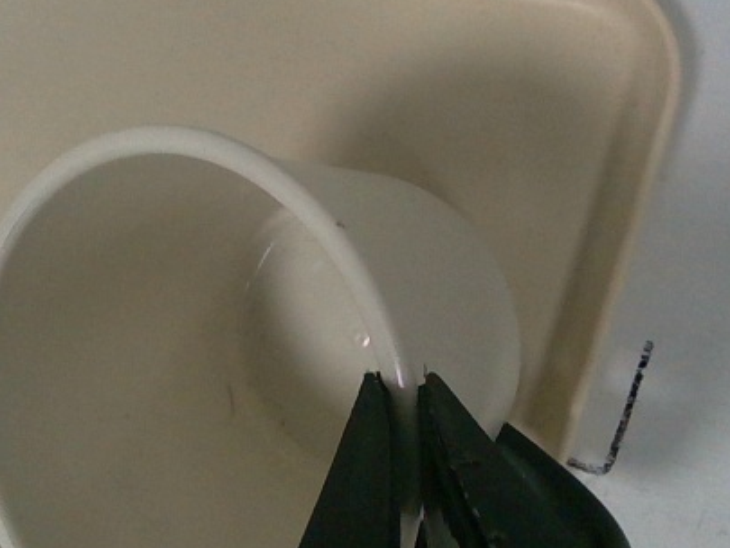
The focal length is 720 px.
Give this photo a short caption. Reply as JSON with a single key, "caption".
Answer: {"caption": "A dark gripper holding the rim of an empty white cup on a beige tray"}
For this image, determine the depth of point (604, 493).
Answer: 185 millimetres
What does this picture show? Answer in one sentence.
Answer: It shows a close view of dark gripper fingers pinching the rim of a white cup on a beige tray.
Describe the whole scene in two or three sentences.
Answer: An empty white cup sits on a beige tray with raised edges and a rounded corner. Dark gripper fingers reach in from the bottom and are closed around the cup's rim. The tray rests on a pale surface that has a black, L-shaped mark drawn on it near the tray's edge.
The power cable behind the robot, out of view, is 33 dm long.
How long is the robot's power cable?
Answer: 33 dm
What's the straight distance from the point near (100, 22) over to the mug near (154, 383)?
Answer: 147 millimetres
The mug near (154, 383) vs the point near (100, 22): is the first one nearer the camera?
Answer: yes
